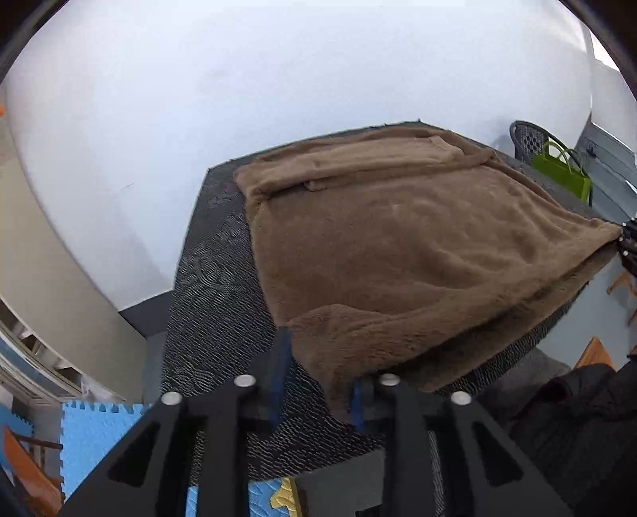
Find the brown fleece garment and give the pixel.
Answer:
[398,247]

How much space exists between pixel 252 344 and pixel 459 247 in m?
0.20

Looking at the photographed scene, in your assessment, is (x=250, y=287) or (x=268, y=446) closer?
(x=268, y=446)

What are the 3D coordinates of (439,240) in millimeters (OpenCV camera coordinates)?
(120, -30, 213)

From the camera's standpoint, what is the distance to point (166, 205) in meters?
0.68

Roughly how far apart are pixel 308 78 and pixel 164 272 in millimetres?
842

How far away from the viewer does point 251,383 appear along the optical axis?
0.248 feet

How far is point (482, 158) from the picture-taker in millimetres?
326

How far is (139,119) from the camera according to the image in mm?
473

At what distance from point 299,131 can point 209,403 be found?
77.4 centimetres

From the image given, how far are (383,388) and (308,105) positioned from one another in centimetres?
77.6

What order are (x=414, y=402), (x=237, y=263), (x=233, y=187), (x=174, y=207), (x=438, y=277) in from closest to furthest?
(x=414, y=402) → (x=438, y=277) → (x=237, y=263) → (x=233, y=187) → (x=174, y=207)

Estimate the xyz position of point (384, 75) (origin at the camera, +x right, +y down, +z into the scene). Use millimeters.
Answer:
(237, -656, 609)

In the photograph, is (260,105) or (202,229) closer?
(202,229)

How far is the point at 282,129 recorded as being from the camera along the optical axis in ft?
2.15

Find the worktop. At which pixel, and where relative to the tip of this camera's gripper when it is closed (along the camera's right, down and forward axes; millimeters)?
(215, 286), offset (-103, -18, 115)

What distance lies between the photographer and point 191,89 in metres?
0.48

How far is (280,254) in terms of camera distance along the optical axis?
0.24 metres

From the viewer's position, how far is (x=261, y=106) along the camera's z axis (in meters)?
0.59
